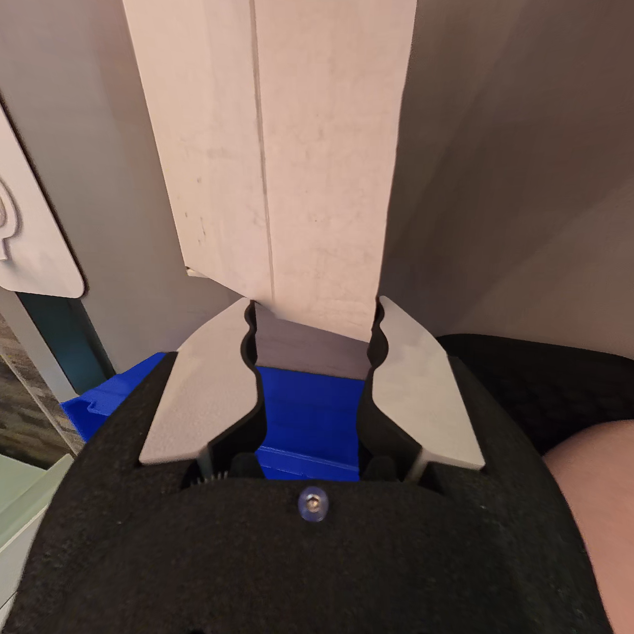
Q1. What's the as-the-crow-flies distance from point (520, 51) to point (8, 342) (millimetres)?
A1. About 2927 millimetres

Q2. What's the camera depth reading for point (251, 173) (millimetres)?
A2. About 112 millimetres

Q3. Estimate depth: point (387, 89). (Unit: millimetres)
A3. About 77 millimetres

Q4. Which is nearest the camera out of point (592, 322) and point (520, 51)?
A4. Point (520, 51)

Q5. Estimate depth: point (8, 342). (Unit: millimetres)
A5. About 1902 millimetres

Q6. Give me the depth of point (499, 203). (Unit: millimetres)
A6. About 172 millimetres

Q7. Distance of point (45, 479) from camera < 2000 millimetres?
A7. No

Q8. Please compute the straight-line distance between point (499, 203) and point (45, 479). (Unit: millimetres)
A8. About 3876 millimetres

